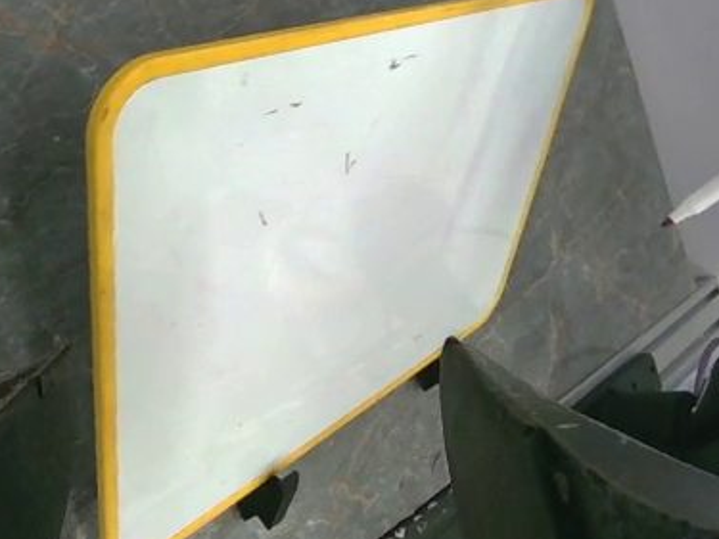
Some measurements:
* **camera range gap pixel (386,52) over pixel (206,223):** 3.6 centimeters
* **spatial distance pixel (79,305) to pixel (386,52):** 17.0 centimeters
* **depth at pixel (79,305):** 32.0 centimeters
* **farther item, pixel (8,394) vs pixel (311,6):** pixel (311,6)
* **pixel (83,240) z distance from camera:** 32.6 centimeters
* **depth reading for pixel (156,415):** 26.1 centimeters
